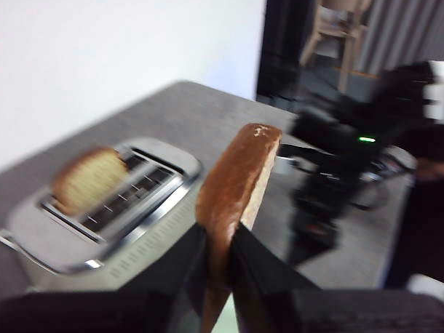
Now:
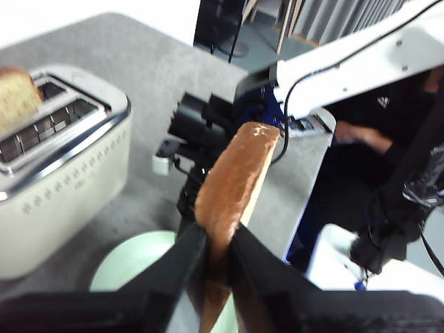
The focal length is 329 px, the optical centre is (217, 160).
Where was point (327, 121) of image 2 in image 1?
[404, 160]
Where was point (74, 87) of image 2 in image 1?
[152, 157]
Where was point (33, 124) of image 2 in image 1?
[120, 194]
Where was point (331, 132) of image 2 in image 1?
[412, 172]
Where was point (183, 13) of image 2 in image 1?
[242, 70]
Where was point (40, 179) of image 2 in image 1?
[126, 245]
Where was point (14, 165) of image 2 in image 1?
[105, 233]
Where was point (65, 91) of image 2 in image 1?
[144, 161]
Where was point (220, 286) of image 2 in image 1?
moved
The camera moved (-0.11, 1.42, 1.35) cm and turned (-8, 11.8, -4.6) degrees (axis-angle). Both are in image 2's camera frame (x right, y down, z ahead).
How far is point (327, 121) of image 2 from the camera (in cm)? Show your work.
Match in image 1: (404, 160)
Lens distortion: small
With the camera's turn undone = (404, 160) rotated by (8, -11.8, 4.6) degrees = (325, 127)
Disparity in y = 127 - 121 = 6 px, too small to triangulate
Estimated depth ≈ 89.3 cm
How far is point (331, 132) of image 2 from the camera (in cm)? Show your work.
Match in image 1: (412, 172)
Lens distortion: small
With the camera's turn undone = (412, 172) rotated by (8, -11.8, 4.6) degrees = (330, 139)
Disparity in y = 139 - 132 = 7 px, too small to triangulate
Estimated depth ≈ 86.2 cm
